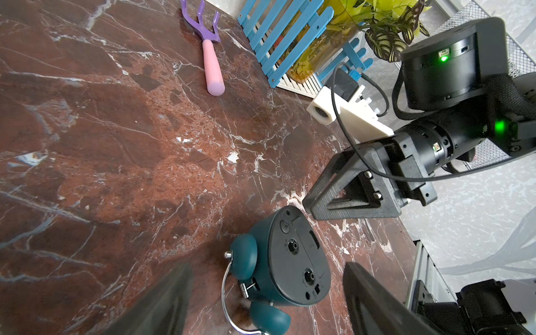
Input: Teleop question: on the wrist feed, do I drive up or down to aim at the pink handle?
Output: Up.
Input: Which way must you shift to be aligned with the pink handle: left or right?
Output: Left.
Input: Please report the distance between the lens and the pink handle.
Output: 10.9 inches.
